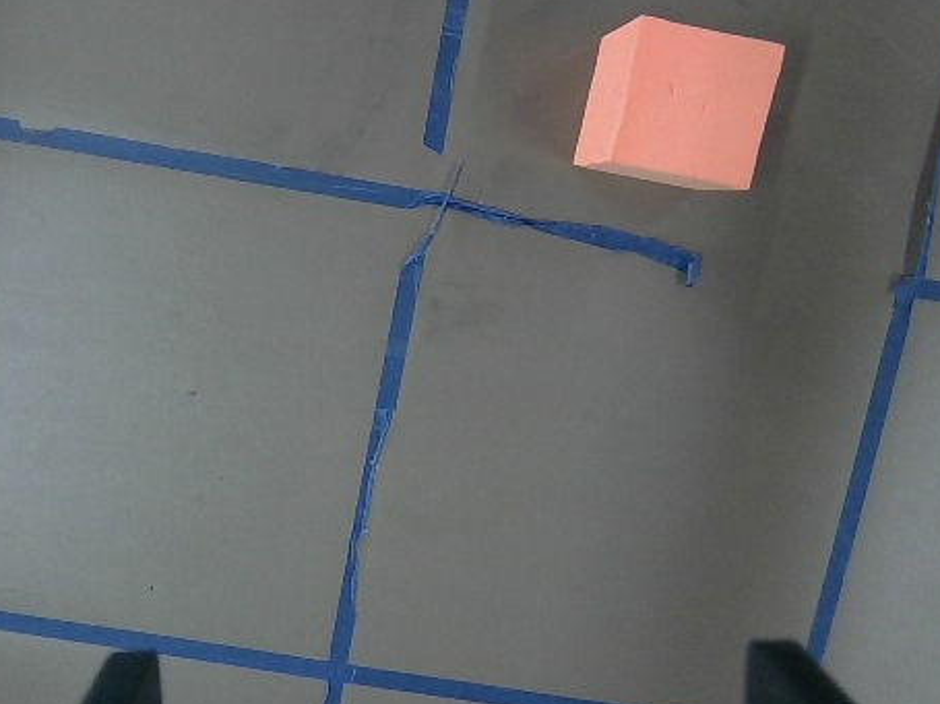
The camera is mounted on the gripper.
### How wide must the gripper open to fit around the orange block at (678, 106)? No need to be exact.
About 8 cm

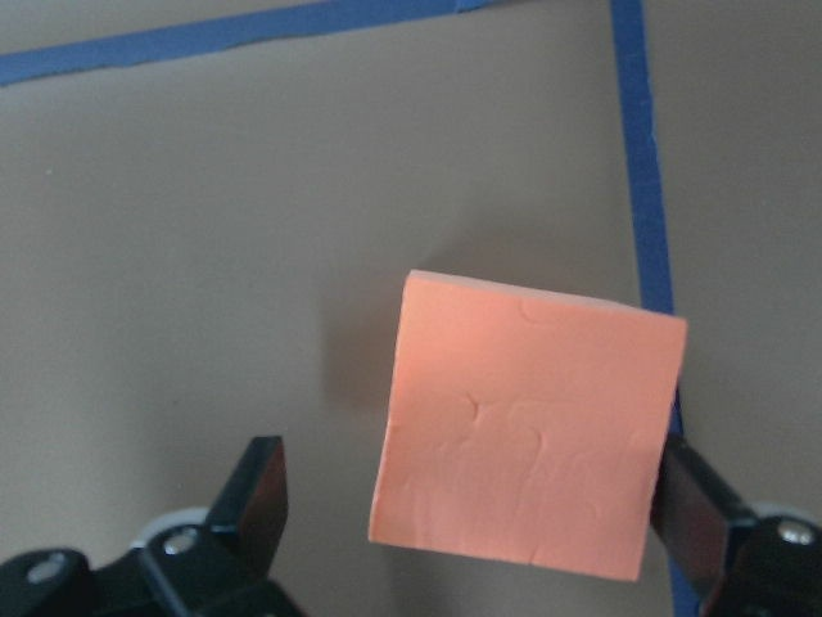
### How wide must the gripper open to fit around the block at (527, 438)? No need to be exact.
About 6 cm

